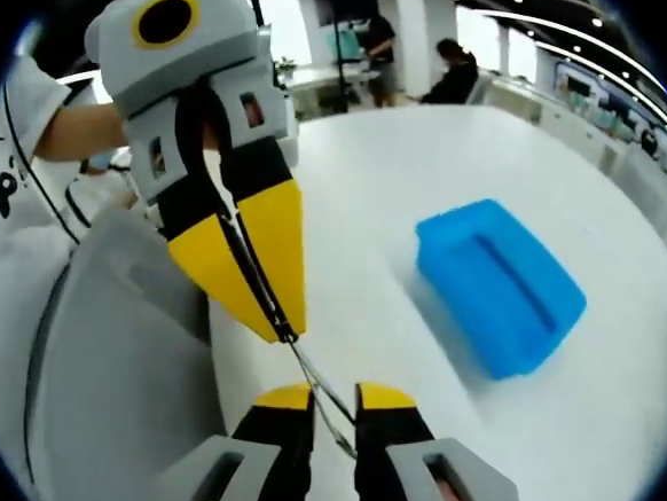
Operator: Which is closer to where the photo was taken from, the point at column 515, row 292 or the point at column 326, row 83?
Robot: Of the point at column 326, row 83 and the point at column 515, row 292, the one nearer the lens is the point at column 515, row 292.
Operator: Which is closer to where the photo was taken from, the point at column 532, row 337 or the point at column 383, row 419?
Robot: Of the point at column 383, row 419 and the point at column 532, row 337, the one nearer the lens is the point at column 383, row 419.
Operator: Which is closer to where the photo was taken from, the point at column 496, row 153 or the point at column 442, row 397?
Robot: Of the point at column 442, row 397 and the point at column 496, row 153, the one nearer the lens is the point at column 442, row 397.
